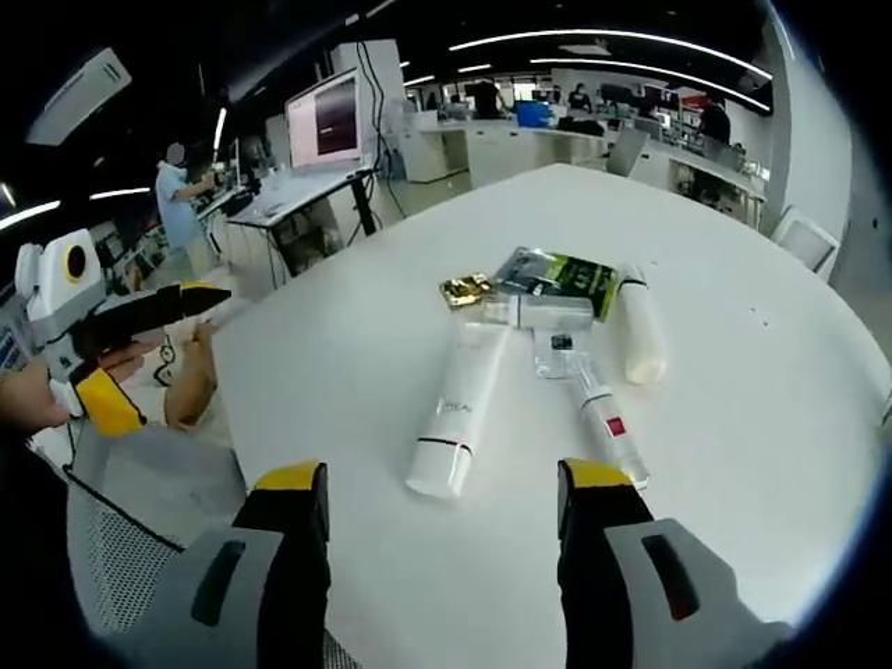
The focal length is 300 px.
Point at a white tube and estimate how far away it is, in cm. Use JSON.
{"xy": [448, 449], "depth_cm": 19.9}
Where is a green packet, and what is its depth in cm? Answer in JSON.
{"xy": [537, 272], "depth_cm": 38.0}
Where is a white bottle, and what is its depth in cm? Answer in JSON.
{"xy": [540, 312], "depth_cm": 29.7}
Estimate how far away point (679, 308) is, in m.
0.296
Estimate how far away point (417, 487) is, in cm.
19.3
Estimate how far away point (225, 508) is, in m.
0.180
